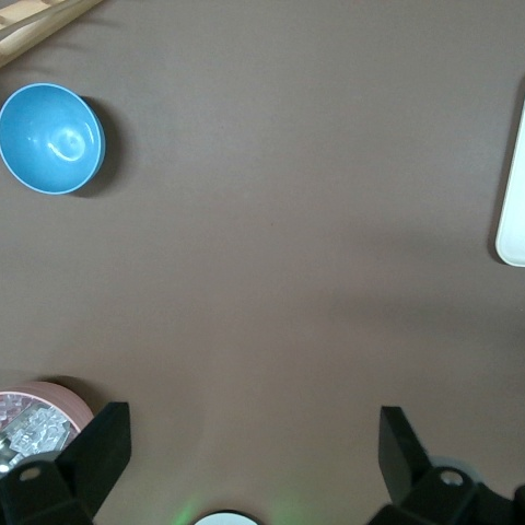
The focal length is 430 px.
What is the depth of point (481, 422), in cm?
65.0
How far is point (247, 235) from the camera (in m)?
0.60
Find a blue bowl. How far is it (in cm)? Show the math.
Position in the image: (51, 142)
Edges: (13, 174), (84, 103)
Span in the image = √((84 - 13)² + (174 - 103)²) = 100 px
Actual span ≈ 13.5 cm
Depth = focal length × actual span / span in the image = 430 × 13.5 / 100 = 58.0 cm
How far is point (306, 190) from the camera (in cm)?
58.6
